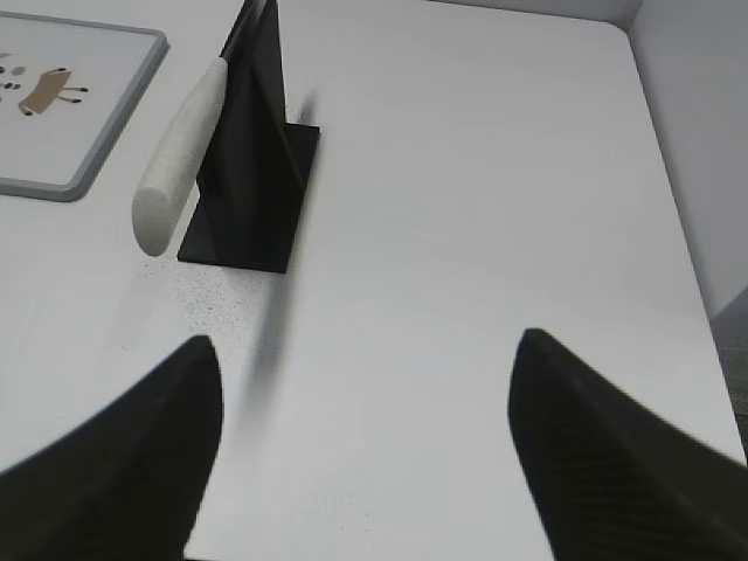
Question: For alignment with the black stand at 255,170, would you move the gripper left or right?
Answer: I'm going with left.

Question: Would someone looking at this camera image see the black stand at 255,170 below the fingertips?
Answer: No.

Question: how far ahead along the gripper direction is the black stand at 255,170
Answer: About 294 mm, forward only.

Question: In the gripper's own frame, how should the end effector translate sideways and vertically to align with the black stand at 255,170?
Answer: Shift 75 mm to the left and 36 mm down.

